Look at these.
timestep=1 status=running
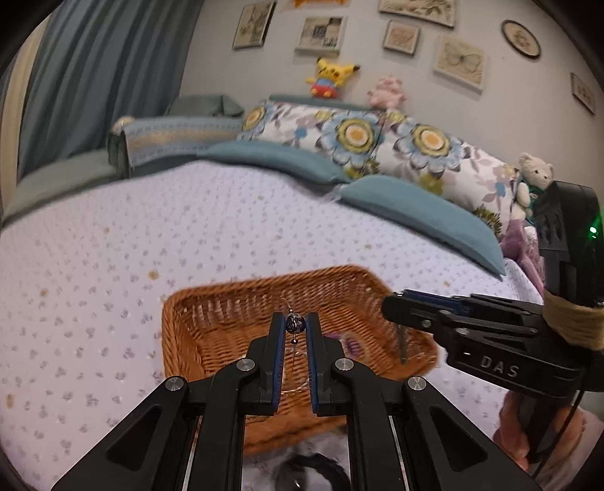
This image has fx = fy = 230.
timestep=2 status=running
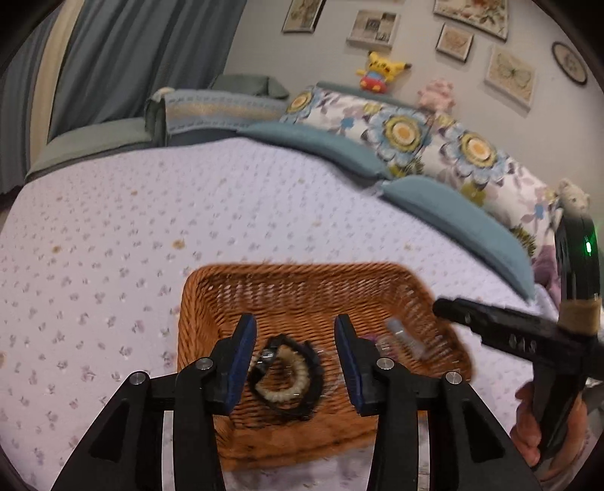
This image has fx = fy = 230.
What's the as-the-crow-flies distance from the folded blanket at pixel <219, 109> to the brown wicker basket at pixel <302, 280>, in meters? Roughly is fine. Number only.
0.94
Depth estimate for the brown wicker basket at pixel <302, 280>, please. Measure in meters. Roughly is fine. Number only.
0.26
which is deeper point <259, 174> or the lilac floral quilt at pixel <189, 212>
point <259, 174>
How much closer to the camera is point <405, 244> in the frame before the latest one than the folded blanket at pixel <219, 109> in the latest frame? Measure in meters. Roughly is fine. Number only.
0.23
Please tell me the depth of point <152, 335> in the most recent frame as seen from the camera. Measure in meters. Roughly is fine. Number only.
0.20
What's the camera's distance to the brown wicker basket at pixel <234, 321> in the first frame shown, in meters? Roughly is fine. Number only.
0.28
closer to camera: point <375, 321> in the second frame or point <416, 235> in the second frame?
point <375, 321> in the second frame
